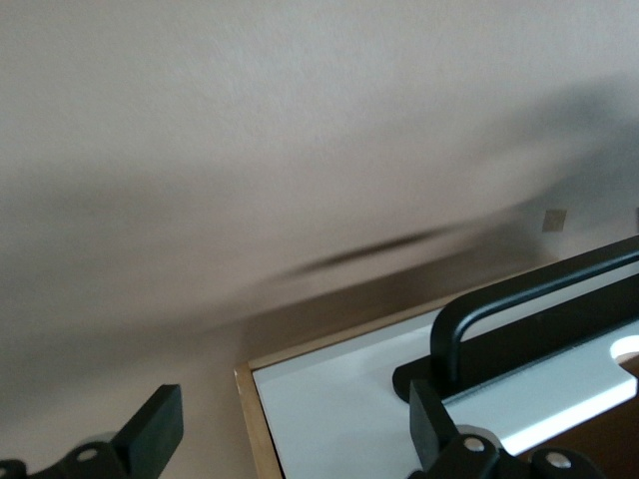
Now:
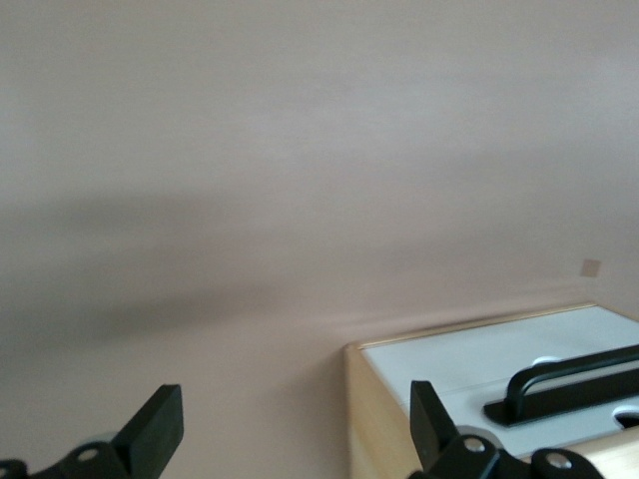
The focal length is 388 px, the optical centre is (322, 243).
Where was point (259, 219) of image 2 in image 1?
[48, 206]
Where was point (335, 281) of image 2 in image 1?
[200, 284]
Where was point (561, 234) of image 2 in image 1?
[515, 179]
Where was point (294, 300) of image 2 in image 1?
[139, 320]
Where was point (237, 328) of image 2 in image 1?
[54, 372]
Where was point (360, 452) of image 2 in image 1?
out of view
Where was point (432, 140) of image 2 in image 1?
[317, 57]
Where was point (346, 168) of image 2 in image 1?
[183, 111]
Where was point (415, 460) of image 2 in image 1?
on the gripper
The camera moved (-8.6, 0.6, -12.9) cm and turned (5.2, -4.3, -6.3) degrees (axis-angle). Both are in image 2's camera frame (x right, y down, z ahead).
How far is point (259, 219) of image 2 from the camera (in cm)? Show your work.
Match in image 1: (48, 206)
Lens distortion: small
Corrected for the turn = (48, 206) rotated by (-5.2, 4.3, 6.3) degrees = (95, 216)
Parallax in x = 95 - 259 = -164 px
Pixels from centre = 95 - 322 = -227 px
Depth = (focal length · move right - pixels from centre · move ahead) / parallax = (388 · (-8.6) - (-227) · (-12.9)) / (-164) = (-3336.8 - 2928.3) / (-164) = -6265.1 / (-164) = 38.2 cm
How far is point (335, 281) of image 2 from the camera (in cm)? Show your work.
Match in image 1: (200, 284)
Lens distortion: small
Corrected for the turn = (200, 284) rotated by (-5.2, 4.3, 6.3) degrees = (224, 307)
Parallax in x = 224 - 335 = -111 px
Pixels from centre = 224 - 322 = -98 px
Depth = (focal length · move right - pixels from centre · move ahead) / parallax = (388 · (-8.6) - (-98) · (-12.9)) / (-111) = (-3336.8 - 1264.2) / (-111) = -4601 / (-111) = 41.5 cm
